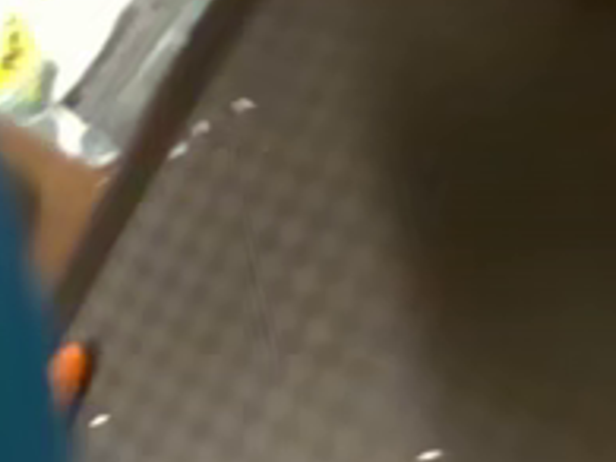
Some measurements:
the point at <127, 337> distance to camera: 0.48 metres.
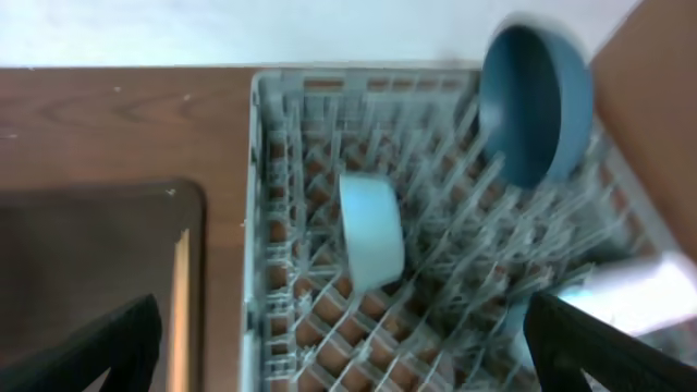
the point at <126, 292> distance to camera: 0.42 metres.
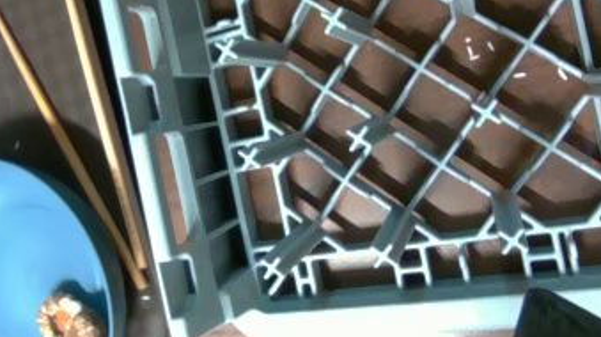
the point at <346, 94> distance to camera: 0.35 metres.
